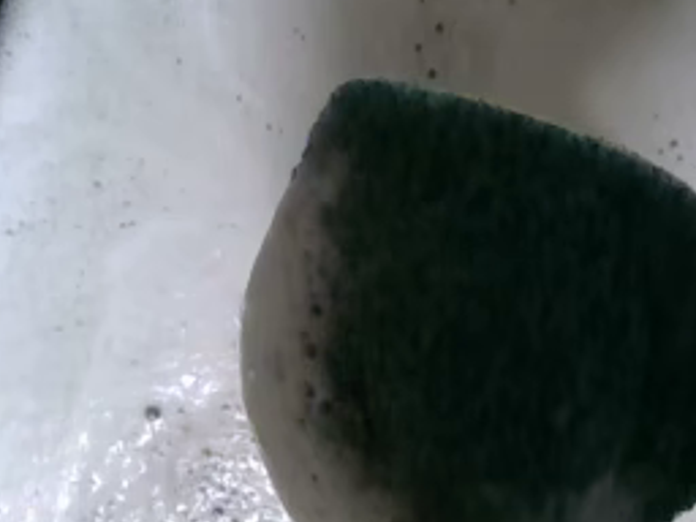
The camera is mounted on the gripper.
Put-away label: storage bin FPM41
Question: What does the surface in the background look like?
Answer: The background is a whitish surface that is shiny in places and marked with scattered dark specks.

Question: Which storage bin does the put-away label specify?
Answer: Storage bin FPM41

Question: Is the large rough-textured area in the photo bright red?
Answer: No, the large rough-textured area is dark green, appearing almost black in places.

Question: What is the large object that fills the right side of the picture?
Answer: A dark green, rough-textured pad resembling a scouring sponge

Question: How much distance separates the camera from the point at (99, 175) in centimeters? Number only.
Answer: 17.3

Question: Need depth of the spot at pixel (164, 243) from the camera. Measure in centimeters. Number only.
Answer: 17.3

